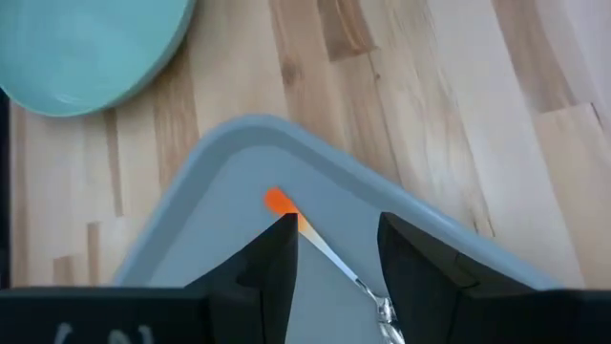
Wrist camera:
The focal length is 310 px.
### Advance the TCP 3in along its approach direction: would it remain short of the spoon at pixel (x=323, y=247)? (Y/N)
Y

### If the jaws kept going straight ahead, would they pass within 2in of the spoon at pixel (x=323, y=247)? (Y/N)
N

